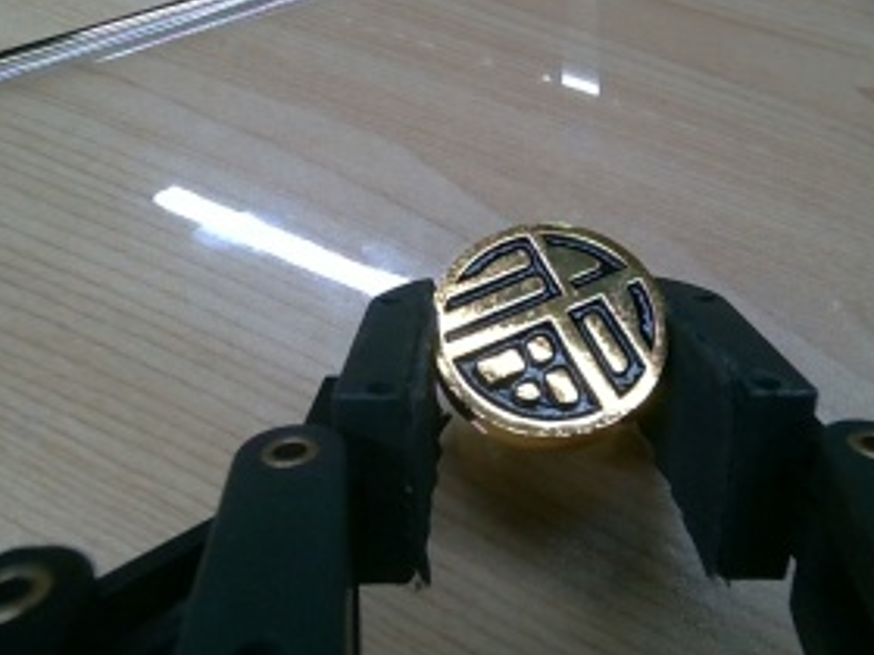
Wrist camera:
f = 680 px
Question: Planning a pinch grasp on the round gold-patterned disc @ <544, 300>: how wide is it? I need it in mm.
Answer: 29 mm

